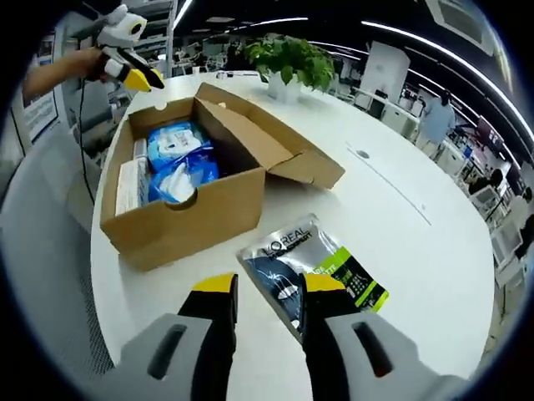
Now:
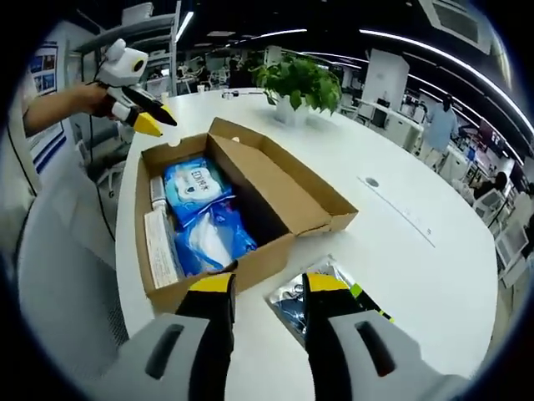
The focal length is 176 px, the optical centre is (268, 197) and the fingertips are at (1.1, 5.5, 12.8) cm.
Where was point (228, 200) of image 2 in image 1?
[206, 153]
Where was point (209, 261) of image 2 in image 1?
[175, 202]
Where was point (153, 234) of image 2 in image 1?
[126, 179]
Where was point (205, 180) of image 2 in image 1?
[187, 138]
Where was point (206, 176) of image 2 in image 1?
[188, 136]
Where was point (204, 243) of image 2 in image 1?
[175, 189]
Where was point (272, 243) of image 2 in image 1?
[240, 175]
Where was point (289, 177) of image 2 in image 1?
[277, 142]
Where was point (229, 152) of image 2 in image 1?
[213, 110]
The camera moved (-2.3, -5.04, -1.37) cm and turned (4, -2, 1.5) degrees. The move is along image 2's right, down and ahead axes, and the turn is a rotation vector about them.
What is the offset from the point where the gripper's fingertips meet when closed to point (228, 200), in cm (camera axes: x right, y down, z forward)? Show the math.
In image 1: (206, 153)
Lens distortion: too large to triangulate
Estimated depth ≈ 25.8 cm
Right of the camera = (x − centre x) × depth / focal length = (228 − 268) × 25.8 / 176 = -5.9 cm
Down from the camera = (y − centre y) × depth / focal length = (200 − 197) × 25.8 / 176 = 0.4 cm
From the fingertips = (right, down, depth) − fingertips = (-5.9, 0.4, 25.8) − (1.1, 5.5, 12.8) = (-7.0, -5.1, 13.0) cm
Would closing now pinch that exact spot? no
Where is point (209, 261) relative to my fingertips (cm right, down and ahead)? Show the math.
In image 1: (175, 202)
Lens distortion: too large to triangulate
Estimated depth ≈ 17.5 cm
Right of the camera ≈ -6.3 cm
Down from the camera ≈ 7.0 cm
From the fingertips = (right, down, depth) − fingertips = (-6.3, 7.0, 17.5) − (1.1, 5.5, 12.8) = (-7.4, 1.5, 4.7) cm
Would closing now pinch that exact spot? no
